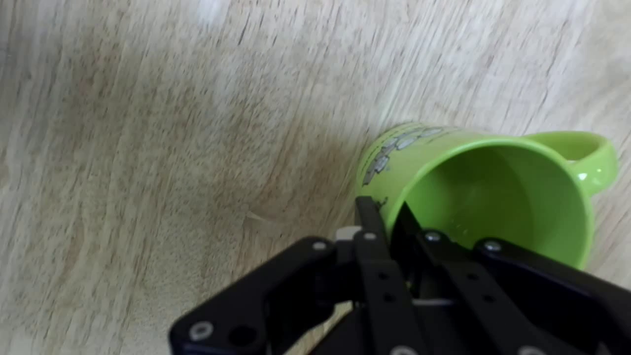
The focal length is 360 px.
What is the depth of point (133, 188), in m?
0.231
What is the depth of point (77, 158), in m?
0.226
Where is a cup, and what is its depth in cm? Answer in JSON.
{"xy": [493, 197], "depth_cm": 20.9}
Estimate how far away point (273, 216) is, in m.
0.238
